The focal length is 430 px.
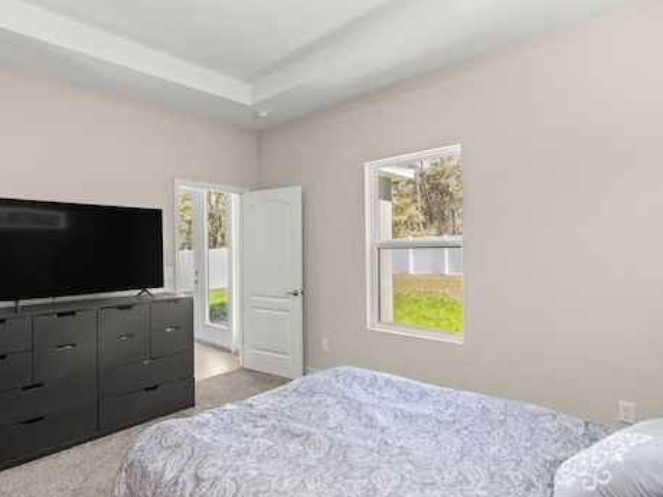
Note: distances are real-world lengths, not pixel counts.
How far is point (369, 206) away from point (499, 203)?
118cm

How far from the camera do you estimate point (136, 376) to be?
10.4 feet

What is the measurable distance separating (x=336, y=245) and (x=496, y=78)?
191 centimetres

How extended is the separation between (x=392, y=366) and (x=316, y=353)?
34.7 inches

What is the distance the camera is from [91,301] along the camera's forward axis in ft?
10.3

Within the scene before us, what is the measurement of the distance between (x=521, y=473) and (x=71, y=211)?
311cm

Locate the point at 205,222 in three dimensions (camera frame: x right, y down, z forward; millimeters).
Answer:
(-1787, -368, 5959)

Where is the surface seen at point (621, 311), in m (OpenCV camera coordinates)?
(1.72, 0.38, 2.70)

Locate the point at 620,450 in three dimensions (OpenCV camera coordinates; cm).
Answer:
(77, 54, 122)

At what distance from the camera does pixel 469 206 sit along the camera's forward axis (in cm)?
331

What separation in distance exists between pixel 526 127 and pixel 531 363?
161 centimetres

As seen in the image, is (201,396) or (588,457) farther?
(201,396)

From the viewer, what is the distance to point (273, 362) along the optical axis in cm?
450

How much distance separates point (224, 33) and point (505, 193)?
2.31m

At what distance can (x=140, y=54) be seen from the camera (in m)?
3.20

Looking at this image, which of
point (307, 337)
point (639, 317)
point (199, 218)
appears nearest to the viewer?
point (639, 317)

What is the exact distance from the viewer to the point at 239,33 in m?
3.07

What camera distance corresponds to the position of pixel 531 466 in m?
1.49

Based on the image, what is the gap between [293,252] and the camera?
14.3 ft

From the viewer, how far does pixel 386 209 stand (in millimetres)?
3972

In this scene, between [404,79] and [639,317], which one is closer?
[639,317]

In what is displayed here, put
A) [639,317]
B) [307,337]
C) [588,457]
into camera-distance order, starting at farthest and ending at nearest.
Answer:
[307,337], [639,317], [588,457]

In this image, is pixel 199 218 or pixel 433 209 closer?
pixel 433 209
